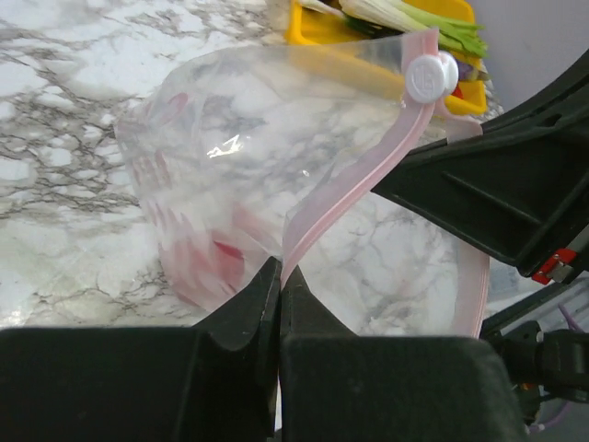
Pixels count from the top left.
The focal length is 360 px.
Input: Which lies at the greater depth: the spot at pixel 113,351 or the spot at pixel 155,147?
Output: That would be the spot at pixel 155,147.
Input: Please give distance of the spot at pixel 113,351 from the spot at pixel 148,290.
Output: It's about 39.1 centimetres.
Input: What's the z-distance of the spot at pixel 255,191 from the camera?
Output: Looks like 44.5 centimetres.
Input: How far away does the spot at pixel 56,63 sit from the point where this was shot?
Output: It's about 40.9 centimetres away.
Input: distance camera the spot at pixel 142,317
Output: Roughly 38.1 centimetres.
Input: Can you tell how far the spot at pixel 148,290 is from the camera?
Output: It's 39.0 centimetres away.
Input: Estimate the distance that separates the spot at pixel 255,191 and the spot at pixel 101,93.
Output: My estimate is 21.4 centimetres.
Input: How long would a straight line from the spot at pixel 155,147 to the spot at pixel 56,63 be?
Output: About 14.5 centimetres.
